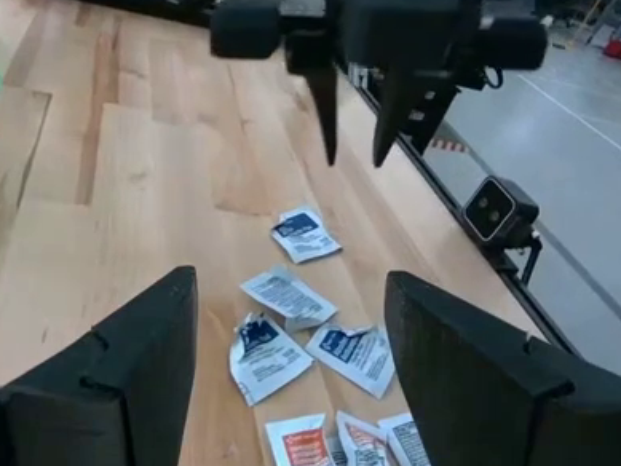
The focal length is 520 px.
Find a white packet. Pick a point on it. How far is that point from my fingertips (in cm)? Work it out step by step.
Where the fingertips would meet: at (298, 291), depth ≈ 11.0 cm
White packet: at (275, 289), depth ≈ 32.6 cm
Forward = object depth - fingertip depth = 32.6 - 11.0 = 21.6 cm
Right of the fingertips ≈ 0.6 cm
Down from the fingertips ≈ 3.7 cm
Total distance = √(forward² + right² + down²) = √(21.6² + 0.6² + 3.7²) = 21.9 cm
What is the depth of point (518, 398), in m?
0.063
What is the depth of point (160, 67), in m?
0.554
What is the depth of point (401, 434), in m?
0.264
